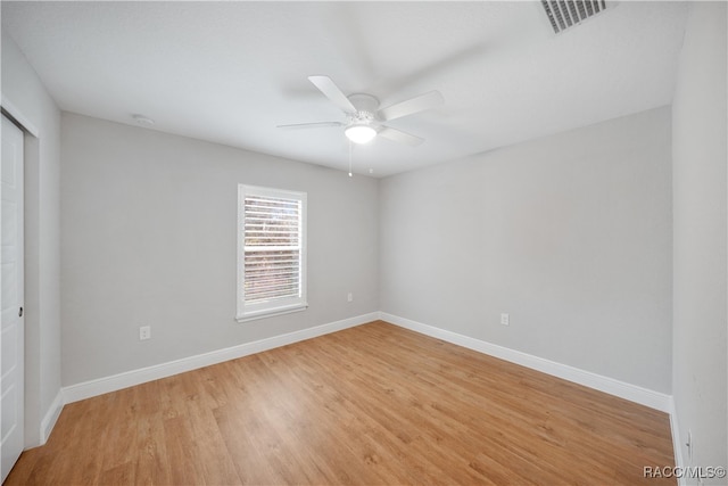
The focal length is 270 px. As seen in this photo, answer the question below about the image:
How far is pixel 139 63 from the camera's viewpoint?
1.69 meters

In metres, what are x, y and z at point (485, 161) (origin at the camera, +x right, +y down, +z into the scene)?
(1.50, -1.01, 3.39)

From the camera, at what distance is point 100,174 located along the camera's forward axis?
2479mm

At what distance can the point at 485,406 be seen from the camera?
231 centimetres

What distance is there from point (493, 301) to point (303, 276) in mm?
2498

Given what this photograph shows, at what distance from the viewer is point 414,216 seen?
4.27 meters

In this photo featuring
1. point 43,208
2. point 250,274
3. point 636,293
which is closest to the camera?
point 43,208

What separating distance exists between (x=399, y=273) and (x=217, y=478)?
336cm

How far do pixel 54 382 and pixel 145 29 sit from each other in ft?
8.69

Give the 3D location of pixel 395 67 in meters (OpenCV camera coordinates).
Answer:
(0.20, -1.10, 1.72)

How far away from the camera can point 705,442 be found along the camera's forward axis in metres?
1.09

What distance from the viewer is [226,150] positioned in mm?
3184

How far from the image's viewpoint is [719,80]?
37.8 inches

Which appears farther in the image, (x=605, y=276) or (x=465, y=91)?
(x=605, y=276)

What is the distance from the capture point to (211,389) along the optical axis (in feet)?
8.41

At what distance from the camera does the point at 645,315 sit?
2.33 m

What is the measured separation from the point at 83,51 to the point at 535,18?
248 centimetres

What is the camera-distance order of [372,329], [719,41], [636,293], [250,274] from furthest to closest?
1. [372,329]
2. [250,274]
3. [636,293]
4. [719,41]

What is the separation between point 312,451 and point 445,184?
333 centimetres

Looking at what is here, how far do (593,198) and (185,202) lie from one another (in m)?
4.07

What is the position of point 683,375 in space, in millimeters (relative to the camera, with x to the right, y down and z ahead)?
(1923, 795, 1656)

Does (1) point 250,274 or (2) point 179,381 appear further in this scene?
(1) point 250,274

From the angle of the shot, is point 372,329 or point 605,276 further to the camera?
point 372,329
